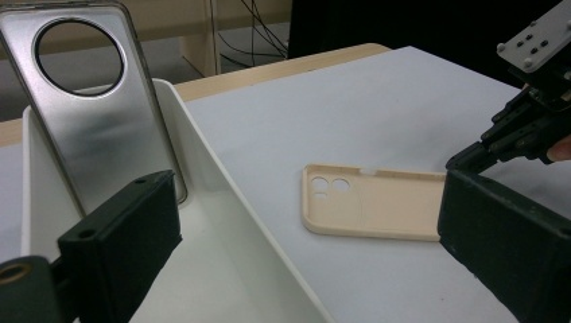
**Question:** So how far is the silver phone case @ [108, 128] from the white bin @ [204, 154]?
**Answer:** Around 3.4 inches.

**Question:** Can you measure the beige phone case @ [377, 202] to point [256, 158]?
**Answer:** I get 5.3 inches.

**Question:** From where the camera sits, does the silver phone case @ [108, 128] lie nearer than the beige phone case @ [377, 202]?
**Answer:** yes

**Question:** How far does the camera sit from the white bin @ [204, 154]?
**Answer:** It's about 7.4 inches away.

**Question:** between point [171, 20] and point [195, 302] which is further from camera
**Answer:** Point [171, 20] is more distant.

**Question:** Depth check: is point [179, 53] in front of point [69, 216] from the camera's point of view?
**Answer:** no

